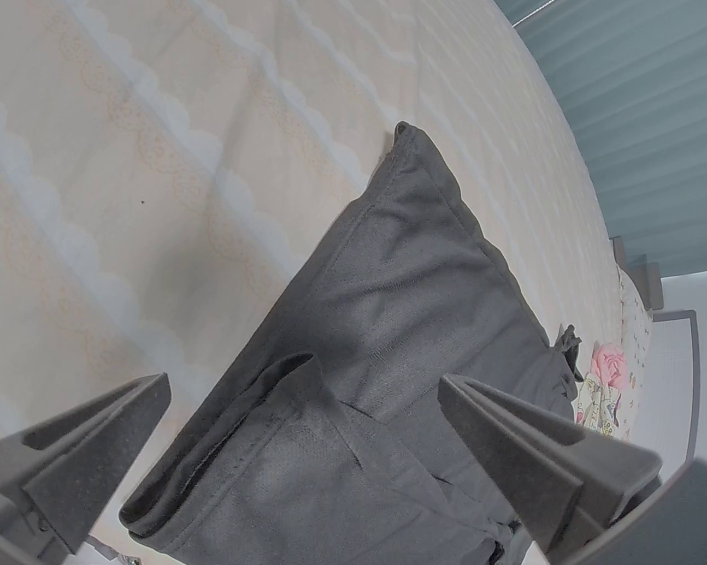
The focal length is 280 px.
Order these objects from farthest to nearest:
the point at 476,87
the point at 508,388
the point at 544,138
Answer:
1. the point at 544,138
2. the point at 476,87
3. the point at 508,388

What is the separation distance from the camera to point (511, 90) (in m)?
0.451

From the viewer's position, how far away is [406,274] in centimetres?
18.9

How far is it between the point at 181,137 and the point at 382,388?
182 mm

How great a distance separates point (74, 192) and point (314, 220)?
125 millimetres

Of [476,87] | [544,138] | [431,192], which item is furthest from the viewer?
[544,138]

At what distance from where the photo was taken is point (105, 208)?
0.092 metres

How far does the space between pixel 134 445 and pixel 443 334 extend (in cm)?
19.8

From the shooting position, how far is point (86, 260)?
87 mm

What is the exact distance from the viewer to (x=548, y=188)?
18.46 inches

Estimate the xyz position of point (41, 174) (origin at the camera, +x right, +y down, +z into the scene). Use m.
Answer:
(-0.134, -0.043, 0.071)

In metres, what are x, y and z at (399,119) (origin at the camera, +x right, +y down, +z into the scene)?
(0.043, -0.134, 0.216)

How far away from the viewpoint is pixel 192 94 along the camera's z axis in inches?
4.57

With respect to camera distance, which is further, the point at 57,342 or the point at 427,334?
the point at 427,334

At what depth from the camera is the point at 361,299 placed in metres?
0.167

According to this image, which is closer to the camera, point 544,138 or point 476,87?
point 476,87

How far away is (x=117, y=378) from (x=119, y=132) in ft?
0.378

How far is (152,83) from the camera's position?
0.102 meters

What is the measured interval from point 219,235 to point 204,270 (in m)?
0.019

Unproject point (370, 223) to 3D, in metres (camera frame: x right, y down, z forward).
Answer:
(0.011, -0.036, 0.174)

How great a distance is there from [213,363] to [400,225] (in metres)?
0.139

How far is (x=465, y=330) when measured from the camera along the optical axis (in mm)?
231

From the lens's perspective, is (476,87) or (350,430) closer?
(350,430)
